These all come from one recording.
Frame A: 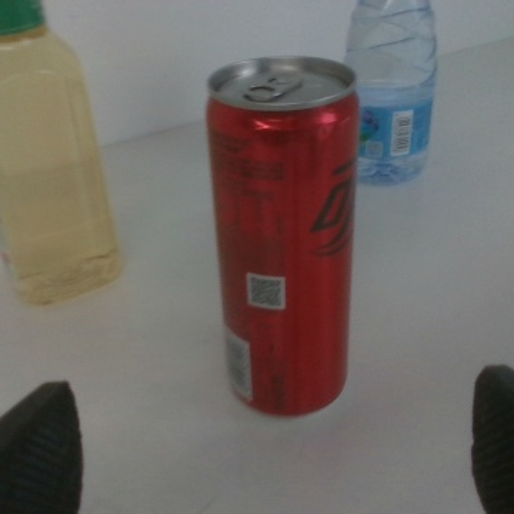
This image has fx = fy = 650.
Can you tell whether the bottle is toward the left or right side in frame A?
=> left
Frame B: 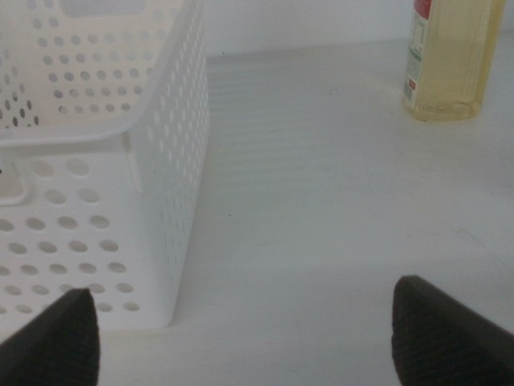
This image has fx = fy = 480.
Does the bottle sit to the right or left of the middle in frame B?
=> right
